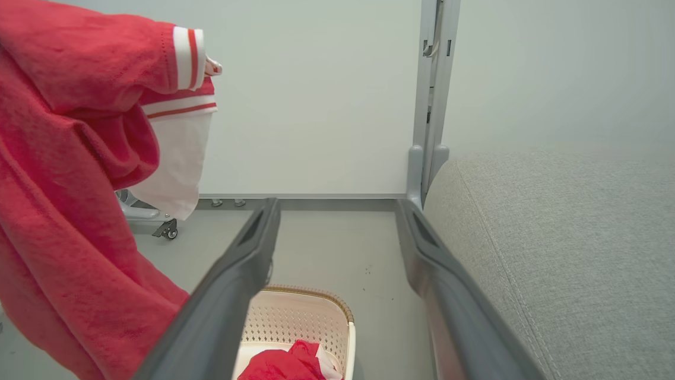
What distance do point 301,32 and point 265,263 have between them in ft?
2.39

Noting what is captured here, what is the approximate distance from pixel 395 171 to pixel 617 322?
2.147 feet

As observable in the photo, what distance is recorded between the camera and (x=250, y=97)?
784mm

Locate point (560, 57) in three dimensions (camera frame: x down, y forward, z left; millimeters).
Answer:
(-306, 668, -516)

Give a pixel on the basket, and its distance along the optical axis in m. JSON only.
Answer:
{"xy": [304, 320], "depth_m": 0.542}

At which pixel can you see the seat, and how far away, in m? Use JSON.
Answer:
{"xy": [570, 256], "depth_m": 0.289}

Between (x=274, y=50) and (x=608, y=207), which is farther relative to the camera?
(x=274, y=50)

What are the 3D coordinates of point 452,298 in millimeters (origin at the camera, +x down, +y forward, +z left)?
(26, 71, -27)

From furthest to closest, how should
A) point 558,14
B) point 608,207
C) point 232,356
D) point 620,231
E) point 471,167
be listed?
point 558,14 → point 471,167 → point 608,207 → point 620,231 → point 232,356

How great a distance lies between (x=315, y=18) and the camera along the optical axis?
67.4 cm

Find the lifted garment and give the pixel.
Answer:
(48, 167)

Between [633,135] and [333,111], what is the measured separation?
770 millimetres

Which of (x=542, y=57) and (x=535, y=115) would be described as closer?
(x=542, y=57)

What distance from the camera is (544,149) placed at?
0.47 meters

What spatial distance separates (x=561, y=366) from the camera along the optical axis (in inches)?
8.81

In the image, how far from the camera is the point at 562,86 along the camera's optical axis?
0.70 meters

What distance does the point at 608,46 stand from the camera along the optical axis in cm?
64.5

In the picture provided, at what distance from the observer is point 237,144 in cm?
86.1

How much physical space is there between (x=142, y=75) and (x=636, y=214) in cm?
46.8

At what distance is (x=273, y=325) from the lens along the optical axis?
55.7cm
